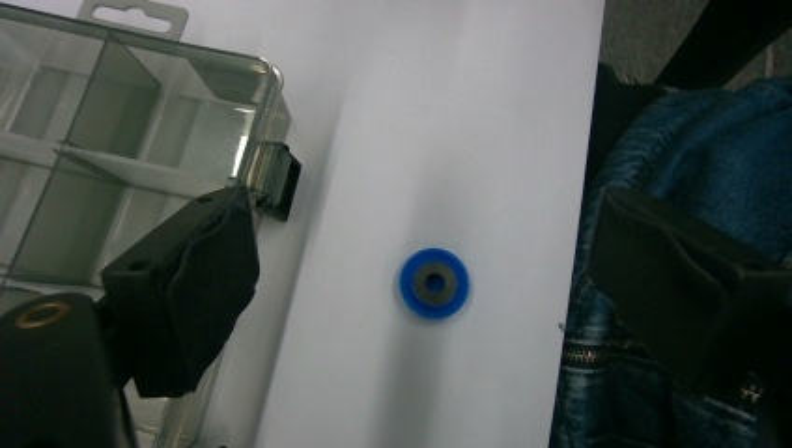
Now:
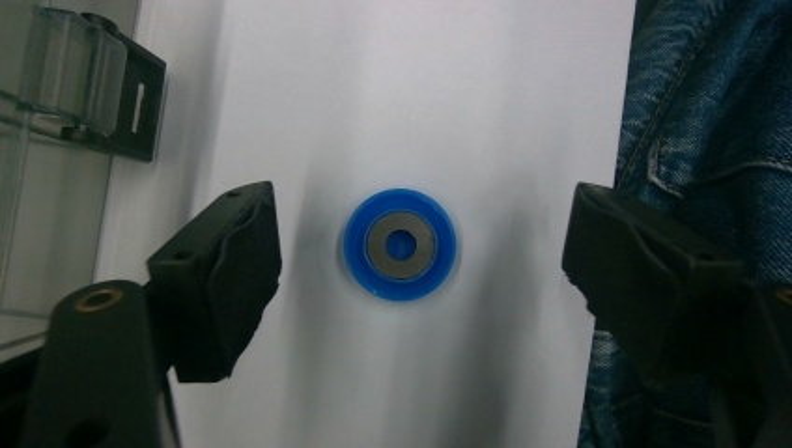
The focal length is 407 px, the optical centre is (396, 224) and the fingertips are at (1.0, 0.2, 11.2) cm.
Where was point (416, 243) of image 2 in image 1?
[445, 282]
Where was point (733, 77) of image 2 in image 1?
[669, 190]
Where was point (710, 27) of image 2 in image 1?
[659, 153]
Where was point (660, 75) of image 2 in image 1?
[622, 184]
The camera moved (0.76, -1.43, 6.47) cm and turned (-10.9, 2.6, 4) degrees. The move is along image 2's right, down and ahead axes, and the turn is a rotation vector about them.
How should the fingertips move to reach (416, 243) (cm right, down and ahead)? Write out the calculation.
In image 1: (445, 282)
Lens distortion: small
With the camera's turn undone = (445, 282) rotated by (10.9, -2.6, -4) degrees = (427, 201)
Parallax in y = 201 - 243 = -42 px
Pixels from centre = 201 - 224 = -23 px
Depth = (focal length · move down - pixels from centre · move ahead) / parallax = (407 · (-1.43) - (-23) · 6.47) / (-42) = (-582.01 - (-148.81)) / (-42) = -433.2 / (-42) = 10.3 cm
Right of the camera = (x - centre x) · depth / focal length = (416 - 396) · 10.3 / 407 = 0.5 cm
Down from the camera = (y - centre y) · depth / focal length = (243 - 224) · 10.3 / 407 = 0.5 cm
From the fingertips = (right, down, depth) - fingertips = (0.5, 0.5, 10.3) - (1.0, 0.2, 11.2) = (-0.5, 0.3, -0.9) cm
Between the fingers? yes
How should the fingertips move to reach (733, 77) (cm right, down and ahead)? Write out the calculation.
In image 1: (669, 190)
Lens distortion: small
With the camera's turn undone = (669, 190) rotated by (10.9, -2.6, -4) degrees = (647, 93)
Parallax in x = 647 - 733 = -86 px
Pixels from centre = 647 - 396 = 251 px
Depth = (focal length · move right - pixels from centre · move ahead) / parallax = (407 · 0.76 - 251 · 6.47) / (-86) = (309.32 - 1623.97) / (-86) = -1314.65 / (-86) = 15.3 cm
Right of the camera ≈ 12.8 cm
Down from the camera ≈ -5.6 cm
From the fingertips = (right, down, depth) - fingertips = (12.8, -5.6, 15.3) - (1.0, 0.2, 11.2) = (11.8, -5.8, 4.1) cm
Between the fingers? no
